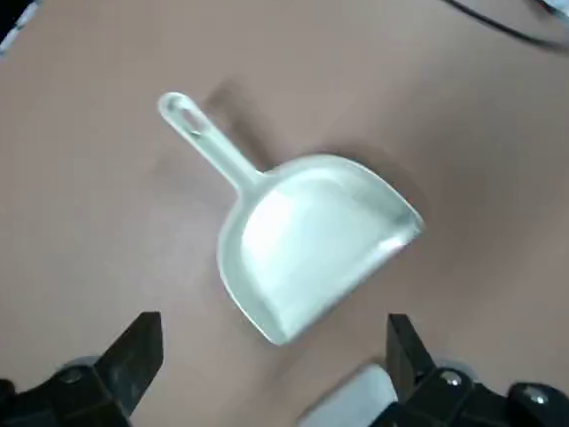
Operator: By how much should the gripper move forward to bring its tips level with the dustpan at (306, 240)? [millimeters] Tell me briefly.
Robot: Still 306 mm.
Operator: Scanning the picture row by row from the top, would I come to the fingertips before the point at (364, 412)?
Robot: Yes.
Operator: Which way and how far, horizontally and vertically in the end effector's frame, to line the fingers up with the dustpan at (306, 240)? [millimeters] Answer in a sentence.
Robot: You'd move 15 mm right and 43 mm down.
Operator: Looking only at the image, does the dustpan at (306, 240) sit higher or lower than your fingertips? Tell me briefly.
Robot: In the image, the dustpan at (306, 240) appears higher than the fingertips.
